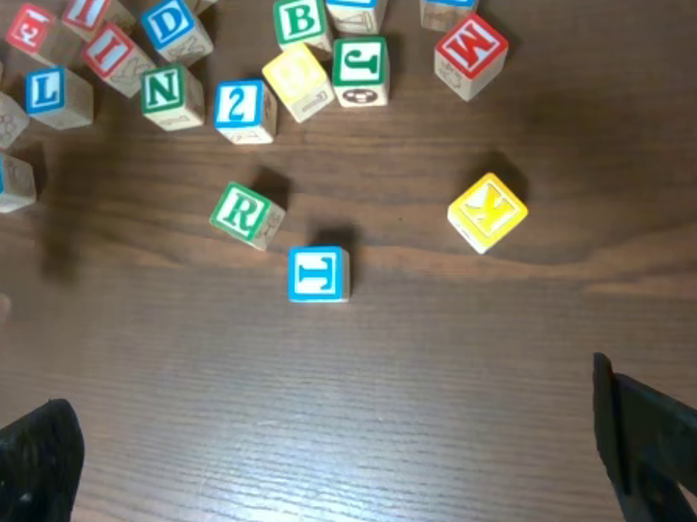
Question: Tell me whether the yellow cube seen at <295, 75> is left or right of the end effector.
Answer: Left

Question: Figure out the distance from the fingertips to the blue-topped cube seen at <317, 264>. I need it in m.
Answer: 0.190 meters

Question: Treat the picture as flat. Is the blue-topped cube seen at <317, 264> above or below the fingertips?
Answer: Above

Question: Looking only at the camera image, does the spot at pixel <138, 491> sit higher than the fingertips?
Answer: No

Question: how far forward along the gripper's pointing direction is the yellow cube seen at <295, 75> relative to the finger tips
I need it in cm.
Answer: 24.4 centimeters

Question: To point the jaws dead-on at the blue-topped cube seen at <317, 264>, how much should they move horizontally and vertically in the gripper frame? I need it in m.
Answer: Left: 0.005 meters; down: 0.055 meters

